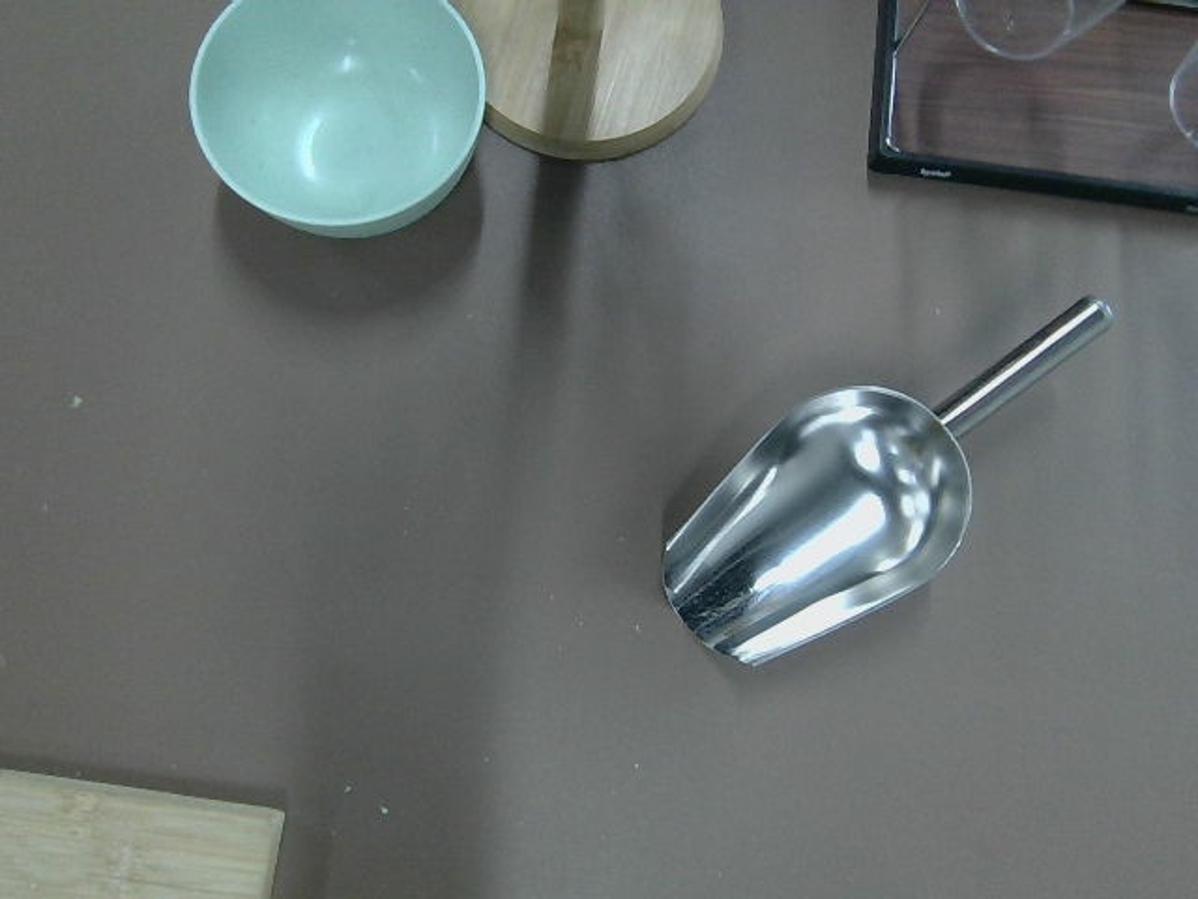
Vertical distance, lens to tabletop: 425 mm
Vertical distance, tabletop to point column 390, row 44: 26 mm
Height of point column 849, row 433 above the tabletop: 26 mm
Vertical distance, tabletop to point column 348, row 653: 0 mm
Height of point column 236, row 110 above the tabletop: 36 mm
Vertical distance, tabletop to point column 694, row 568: 15 mm
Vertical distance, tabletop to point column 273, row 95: 24 mm
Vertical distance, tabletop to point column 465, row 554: 0 mm
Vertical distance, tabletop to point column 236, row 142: 36 mm
